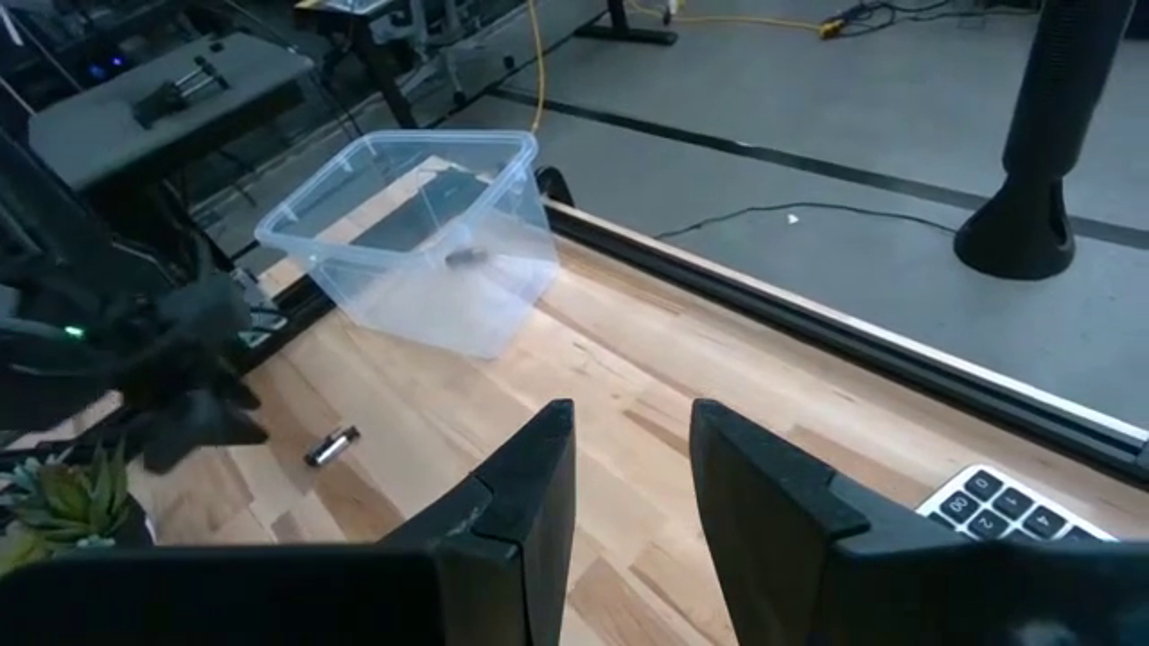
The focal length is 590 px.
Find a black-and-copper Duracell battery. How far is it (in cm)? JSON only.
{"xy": [342, 438], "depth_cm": 54.4}
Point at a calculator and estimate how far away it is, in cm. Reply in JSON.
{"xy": [982, 503], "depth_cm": 34.9}
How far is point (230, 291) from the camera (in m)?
0.424
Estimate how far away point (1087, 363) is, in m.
1.301
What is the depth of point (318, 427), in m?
0.568
